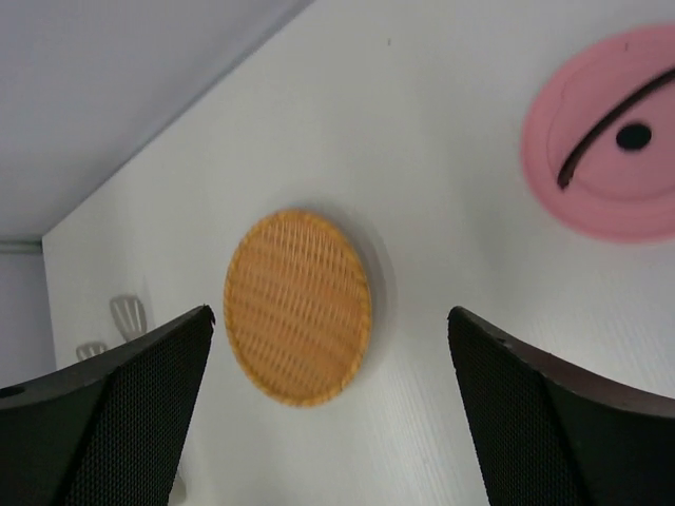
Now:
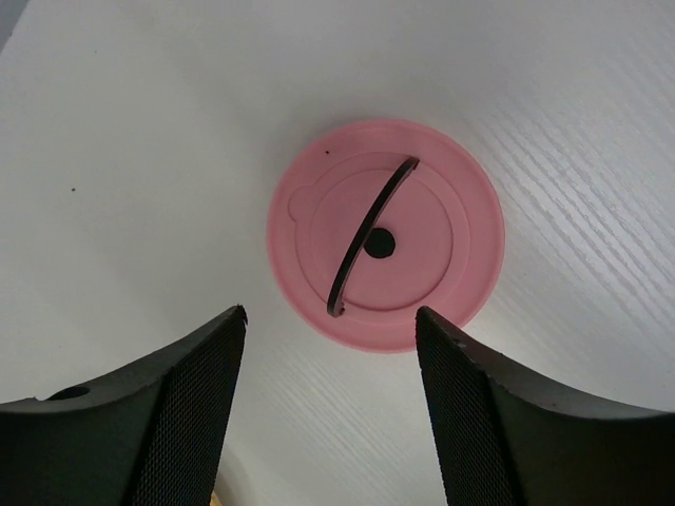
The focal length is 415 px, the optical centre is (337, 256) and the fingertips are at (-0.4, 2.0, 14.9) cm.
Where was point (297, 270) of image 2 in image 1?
[543, 141]
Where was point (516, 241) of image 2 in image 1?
out of view
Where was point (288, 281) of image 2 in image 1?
[530, 148]
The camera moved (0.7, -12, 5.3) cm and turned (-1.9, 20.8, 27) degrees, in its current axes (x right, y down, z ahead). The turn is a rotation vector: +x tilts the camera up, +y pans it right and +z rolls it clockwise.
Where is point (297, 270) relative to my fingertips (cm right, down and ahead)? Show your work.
Same point in image 1: (543, 141)
Lens distortion: small
With the camera's turn undone = (543, 141) rotated by (1.9, -20.8, -27) degrees = (314, 94)
Shift in y = 94 − 270 = -176 px
Pixels from centre = 94 − 256 = -162 px
Depth = (focal length × move down − pixels from centre × move ahead) ÷ shift = (415 × (-12) − (-162) × 5.3) ÷ (-176) = (-4980 − (-858.6)) ÷ (-176) = -4121.4 ÷ (-176) = 23.4 cm
Right of the camera = (x − centre x) × depth ÷ focal length = (297 − 337) × 23.4 ÷ 415 = -2.3 cm
Down from the camera = (y − centre y) × depth ÷ focal length = (270 − 256) × 23.4 ÷ 415 = 0.8 cm
From the fingertips = (right, down, depth) − fingertips = (-2.3, 0.8, 23.4) − (-0.4, 2.0, 14.9) = (-1.9, -1.2, 8.5) cm
Between the fingers? no
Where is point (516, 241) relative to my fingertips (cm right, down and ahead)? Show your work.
Same point in image 1: out of view, so can't triangulate
Estimated depth ≈ 21.7 cm
Right of the camera = (x − centre x) × depth ÷ focal length = (516 − 337) × 21.7 ÷ 415 = 9.4 cm
Down from the camera = (y − centre y) × depth ÷ focal length = (241 − 256) × 21.7 ÷ 415 = -0.8 cm
From the fingertips = (right, down, depth) − fingertips = (9.4, -0.8, 21.7) − (-0.4, 2.0, 14.9) = (9.8, -2.8, 6.8) cm
Between the fingers? no
